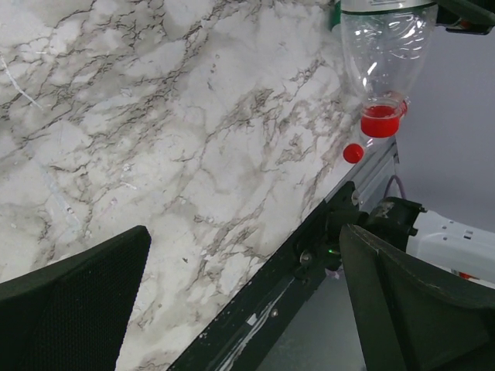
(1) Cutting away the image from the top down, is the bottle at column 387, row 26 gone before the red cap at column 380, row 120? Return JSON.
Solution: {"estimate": "yes"}
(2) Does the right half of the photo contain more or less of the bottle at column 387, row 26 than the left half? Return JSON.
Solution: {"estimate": "more"}
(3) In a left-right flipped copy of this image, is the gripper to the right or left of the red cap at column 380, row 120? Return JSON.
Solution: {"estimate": "right"}
